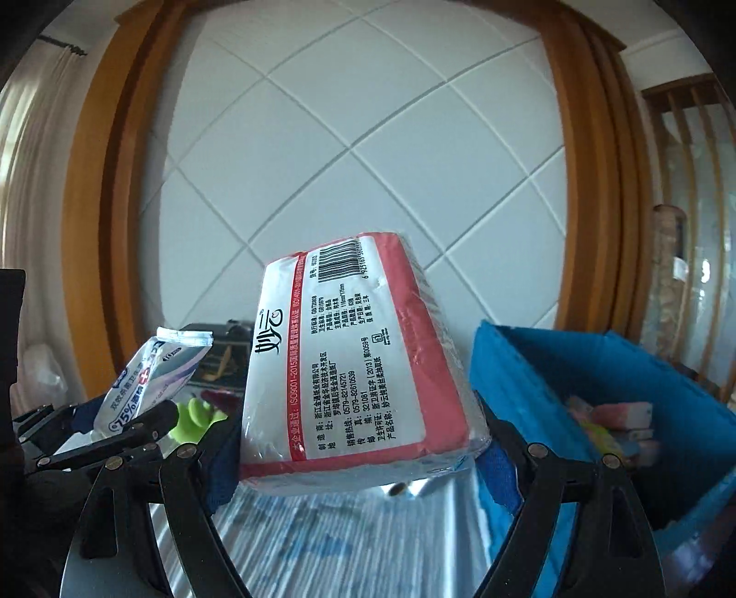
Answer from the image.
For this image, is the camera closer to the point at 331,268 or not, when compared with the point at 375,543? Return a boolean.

true

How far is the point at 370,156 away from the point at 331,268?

0.737 m

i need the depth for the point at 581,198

0.655 m

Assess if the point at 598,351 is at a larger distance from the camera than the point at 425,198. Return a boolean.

false

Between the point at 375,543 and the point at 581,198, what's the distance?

1.058 m

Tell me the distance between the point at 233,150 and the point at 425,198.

0.602 m

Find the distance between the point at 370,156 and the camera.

0.727 m

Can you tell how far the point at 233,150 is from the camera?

0.699 m

